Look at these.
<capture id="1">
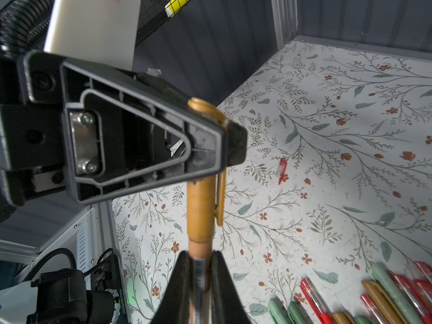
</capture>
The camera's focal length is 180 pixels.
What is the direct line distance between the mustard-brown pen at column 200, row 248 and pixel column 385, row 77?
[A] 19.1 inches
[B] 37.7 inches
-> [A] 19.1 inches
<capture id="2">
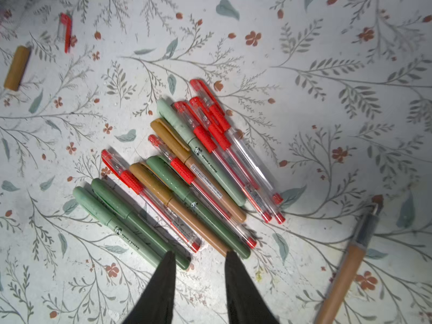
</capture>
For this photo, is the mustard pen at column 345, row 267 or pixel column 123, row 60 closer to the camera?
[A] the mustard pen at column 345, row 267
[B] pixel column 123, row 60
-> [A] the mustard pen at column 345, row 267
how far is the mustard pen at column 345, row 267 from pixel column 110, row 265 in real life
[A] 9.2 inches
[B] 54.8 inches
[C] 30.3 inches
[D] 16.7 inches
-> [A] 9.2 inches
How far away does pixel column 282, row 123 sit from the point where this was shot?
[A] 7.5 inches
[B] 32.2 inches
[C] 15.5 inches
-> [A] 7.5 inches
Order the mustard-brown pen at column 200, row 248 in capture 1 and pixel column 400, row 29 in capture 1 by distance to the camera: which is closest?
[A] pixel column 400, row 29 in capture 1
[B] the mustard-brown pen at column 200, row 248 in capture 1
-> [B] the mustard-brown pen at column 200, row 248 in capture 1
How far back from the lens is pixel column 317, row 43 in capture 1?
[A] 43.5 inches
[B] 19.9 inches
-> [B] 19.9 inches
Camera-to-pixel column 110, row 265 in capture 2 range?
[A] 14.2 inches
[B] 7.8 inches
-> [B] 7.8 inches
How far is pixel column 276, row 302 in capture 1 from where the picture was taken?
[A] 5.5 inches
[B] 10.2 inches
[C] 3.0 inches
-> [B] 10.2 inches
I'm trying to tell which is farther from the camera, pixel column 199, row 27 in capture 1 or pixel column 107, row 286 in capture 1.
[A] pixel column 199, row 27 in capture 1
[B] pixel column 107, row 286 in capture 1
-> [A] pixel column 199, row 27 in capture 1
